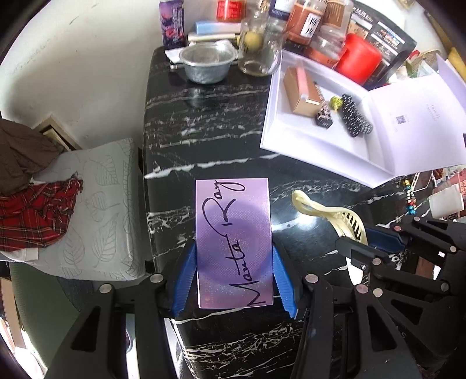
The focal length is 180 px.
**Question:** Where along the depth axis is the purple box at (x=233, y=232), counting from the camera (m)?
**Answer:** Roughly 0.113m.

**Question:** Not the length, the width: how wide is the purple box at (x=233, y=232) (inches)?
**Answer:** It measures about 1.9in.

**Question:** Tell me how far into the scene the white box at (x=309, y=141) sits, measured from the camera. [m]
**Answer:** Roughly 0.204m from the viewpoint.

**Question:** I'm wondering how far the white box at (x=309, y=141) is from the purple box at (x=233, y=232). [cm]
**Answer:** Somewhere around 16.2cm.

